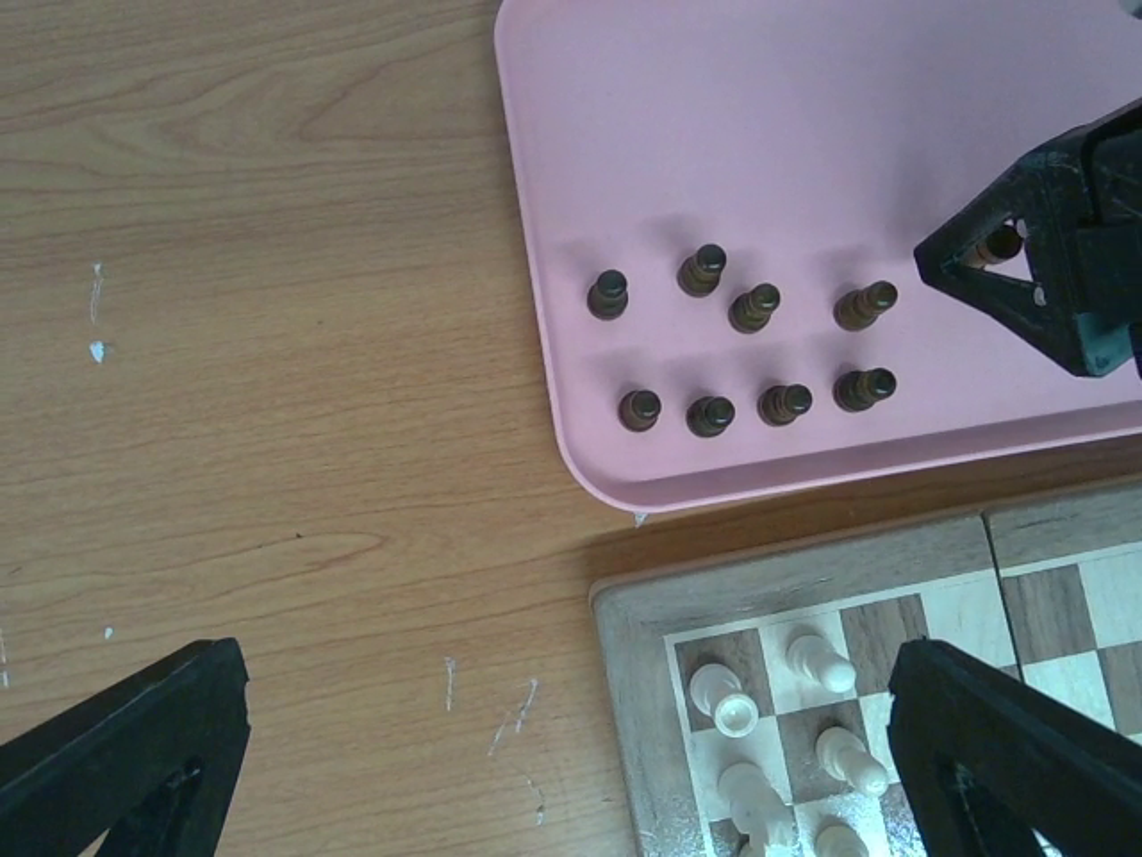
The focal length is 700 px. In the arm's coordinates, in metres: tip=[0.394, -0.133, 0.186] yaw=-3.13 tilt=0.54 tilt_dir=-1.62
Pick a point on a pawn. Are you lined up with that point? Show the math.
Pawn: at (843, 754)
Spot straight below the gripper: (553, 572)
Error right in the picture: about 0.095 m
Error up in the picture: about -0.057 m
Picture right, in the arm's axes = (cos(yaw), sin(yaw)) = (cos(-3.13), sin(-3.13)) = (-1.000, -0.012)
Picture up, in the arm's axes = (-sin(yaw), cos(yaw)) = (0.012, -1.000)
Move = error right * picture right + error up * picture up = 0.095 * (-1.000, -0.012) + (-0.057) * (0.012, -1.000) = (-0.096, 0.056) m
Target = tip + move = (0.394, -0.133) + (-0.096, 0.056) = (0.298, -0.077) m
Distance to move = sqrt((-0.096)^2 + 0.056^2) = 0.111 m
Lined up (within 0.02 m)? 0.111 >= 0.02, so no
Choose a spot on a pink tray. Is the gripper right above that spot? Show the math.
Pink tray: at (798, 134)
Spot straight below the gripper: (553, 572)
Error right in the picture: about 0.099 m
Error up in the picture: about 0.174 m
Picture right, in the arm's axes = (cos(yaw), sin(yaw)) = (cos(-3.13), sin(-3.13)) = (-1.000, -0.012)
Picture up, in the arm's axes = (-sin(yaw), cos(yaw)) = (0.012, -1.000)
Move = error right * picture right + error up * picture up = 0.099 * (-1.000, -0.012) + 0.174 * (0.012, -1.000) = (-0.097, -0.175) m
Target = tip + move = (0.394, -0.133) + (-0.097, -0.175) = (0.297, -0.308) m
Distance to move = sqrt((-0.097)^2 + (-0.175)^2) = 0.200 m
Lined up (within 0.02 m)? 0.200 >= 0.02, so no
